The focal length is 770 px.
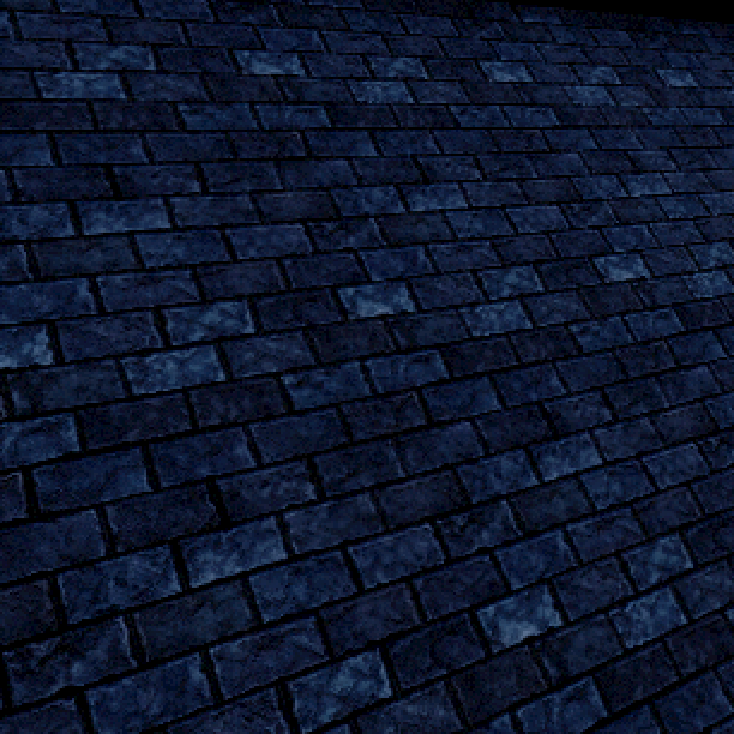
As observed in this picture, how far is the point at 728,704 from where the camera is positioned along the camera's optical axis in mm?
2868

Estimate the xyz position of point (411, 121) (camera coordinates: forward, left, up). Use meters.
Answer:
(4.21, -0.26, 1.31)

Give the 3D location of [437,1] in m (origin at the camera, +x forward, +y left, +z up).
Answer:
(4.92, -0.47, 2.26)

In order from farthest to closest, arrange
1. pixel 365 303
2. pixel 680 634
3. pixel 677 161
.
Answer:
pixel 677 161
pixel 365 303
pixel 680 634

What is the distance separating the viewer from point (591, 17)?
17.8 feet

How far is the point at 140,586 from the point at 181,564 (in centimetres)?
14

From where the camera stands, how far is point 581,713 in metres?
2.69

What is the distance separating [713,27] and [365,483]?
5.12 meters

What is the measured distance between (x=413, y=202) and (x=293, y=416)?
142 centimetres

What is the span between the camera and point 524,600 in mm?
2869

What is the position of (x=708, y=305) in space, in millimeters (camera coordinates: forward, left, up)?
(4157, -1920, 337)

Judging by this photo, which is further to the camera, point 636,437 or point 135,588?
point 636,437

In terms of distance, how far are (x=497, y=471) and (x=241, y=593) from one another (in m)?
1.17

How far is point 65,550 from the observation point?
2.52 metres

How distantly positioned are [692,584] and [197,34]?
3.53 m

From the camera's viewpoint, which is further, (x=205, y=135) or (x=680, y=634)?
(x=205, y=135)

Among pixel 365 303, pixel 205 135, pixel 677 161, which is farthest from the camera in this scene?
pixel 677 161

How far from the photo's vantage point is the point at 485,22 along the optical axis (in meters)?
4.96

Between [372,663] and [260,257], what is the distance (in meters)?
1.76

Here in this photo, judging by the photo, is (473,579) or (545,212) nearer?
(473,579)

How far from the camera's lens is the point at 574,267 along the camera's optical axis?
398 cm

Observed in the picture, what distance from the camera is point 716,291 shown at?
4242 mm

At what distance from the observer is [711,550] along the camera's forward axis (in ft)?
10.7
